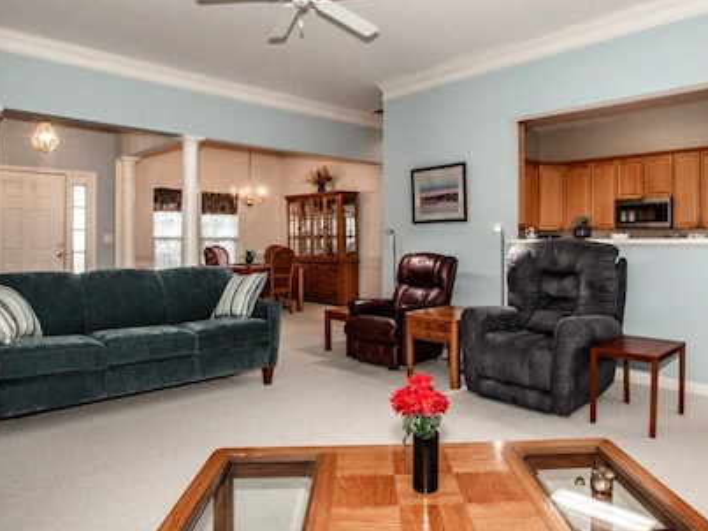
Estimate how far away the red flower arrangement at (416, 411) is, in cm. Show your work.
Opposite edges: (419, 372), (419, 437)
Real size ≈ 19.6 cm
Apparent size = 437 − 372 = 65 px
Focal length ≈ 540 px
Depth = focal length × real size / apparent size = 540 × 19.6 / 65 = 162.8 cm
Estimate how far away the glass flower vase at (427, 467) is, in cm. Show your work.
Opposite edges: (425, 436), (425, 494)
Real size ≈ 17.1 cm
Apparent size = 494 − 436 = 58 px
Depth = focal length × real size / apparent size = 540 × 17.1 / 58 = 159.2 cm
